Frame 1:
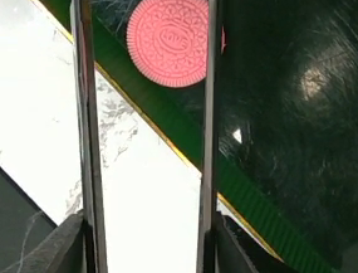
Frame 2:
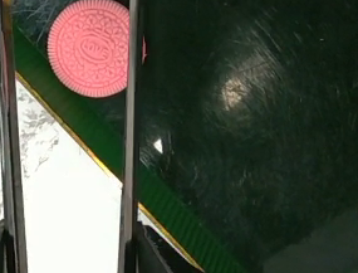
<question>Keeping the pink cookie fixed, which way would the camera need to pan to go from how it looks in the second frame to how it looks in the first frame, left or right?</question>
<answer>left</answer>
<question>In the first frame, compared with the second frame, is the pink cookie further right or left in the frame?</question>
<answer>right</answer>
